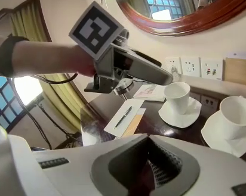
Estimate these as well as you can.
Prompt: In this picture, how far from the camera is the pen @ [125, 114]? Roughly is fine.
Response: Around 42 cm.

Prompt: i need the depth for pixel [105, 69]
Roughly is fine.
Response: Around 14 cm.

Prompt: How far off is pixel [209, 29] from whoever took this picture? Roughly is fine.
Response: Around 15 cm.

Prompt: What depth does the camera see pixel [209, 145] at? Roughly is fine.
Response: Around 15 cm.

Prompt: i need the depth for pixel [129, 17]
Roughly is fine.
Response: Around 42 cm.

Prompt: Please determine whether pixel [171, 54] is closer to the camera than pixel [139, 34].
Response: Yes.

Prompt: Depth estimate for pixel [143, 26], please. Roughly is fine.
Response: Around 37 cm.

